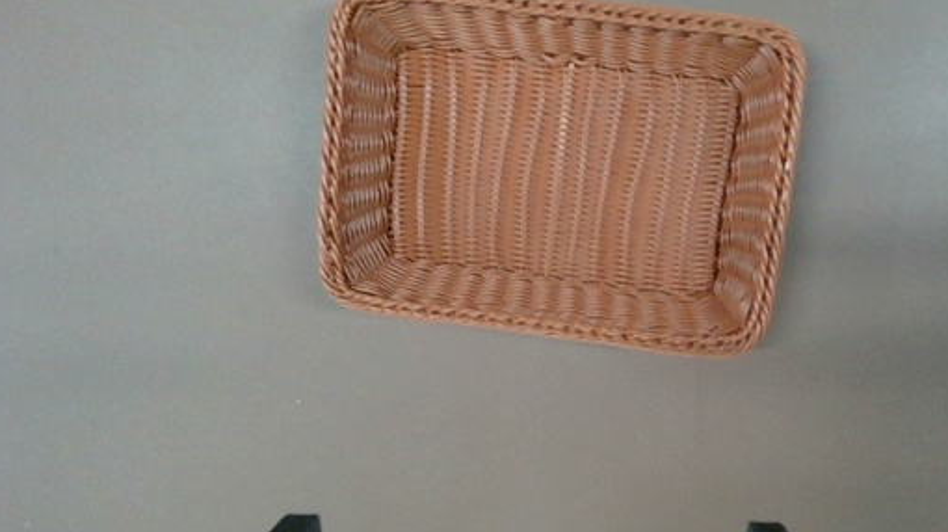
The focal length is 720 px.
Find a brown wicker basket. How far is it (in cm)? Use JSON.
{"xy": [558, 166], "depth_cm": 58.6}
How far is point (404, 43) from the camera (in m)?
0.570
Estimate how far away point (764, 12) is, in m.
0.560
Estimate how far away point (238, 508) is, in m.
0.651
